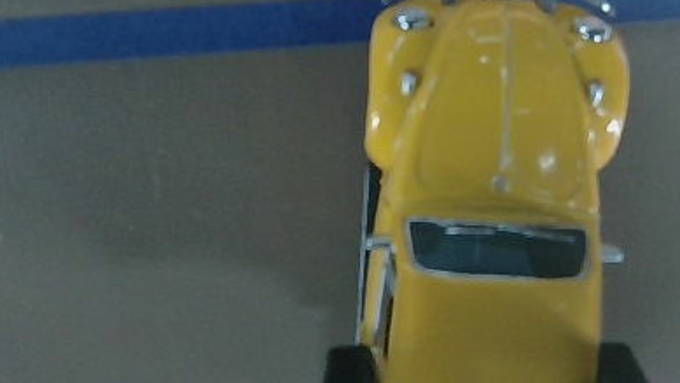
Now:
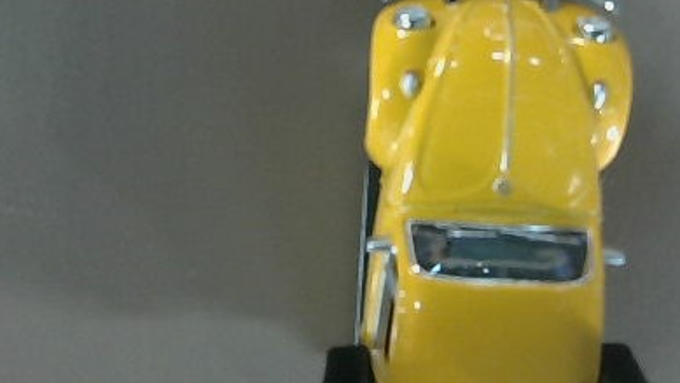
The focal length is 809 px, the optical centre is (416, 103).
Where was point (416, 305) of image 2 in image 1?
moved
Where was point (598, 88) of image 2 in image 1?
moved
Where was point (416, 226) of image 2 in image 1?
moved
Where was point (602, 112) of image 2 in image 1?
moved
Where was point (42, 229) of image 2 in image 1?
out of view
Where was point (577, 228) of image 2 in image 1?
moved
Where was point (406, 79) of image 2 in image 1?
moved
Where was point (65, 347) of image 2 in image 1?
out of view
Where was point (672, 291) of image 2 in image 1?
out of view
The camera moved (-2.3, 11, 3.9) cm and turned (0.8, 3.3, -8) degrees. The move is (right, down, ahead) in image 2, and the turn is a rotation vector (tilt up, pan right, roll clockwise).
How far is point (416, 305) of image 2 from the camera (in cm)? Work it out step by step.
Match in image 1: it moved, so can't triangulate
Estimated depth ≈ 12.9 cm
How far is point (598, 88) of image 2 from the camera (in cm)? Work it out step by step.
Match in image 1: it moved, so can't triangulate
Estimated depth ≈ 14.4 cm
